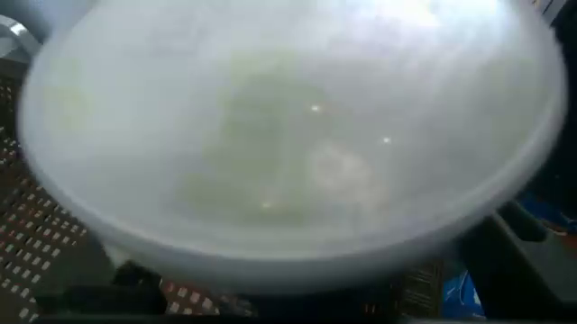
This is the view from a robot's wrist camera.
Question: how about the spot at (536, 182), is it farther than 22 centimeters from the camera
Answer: yes

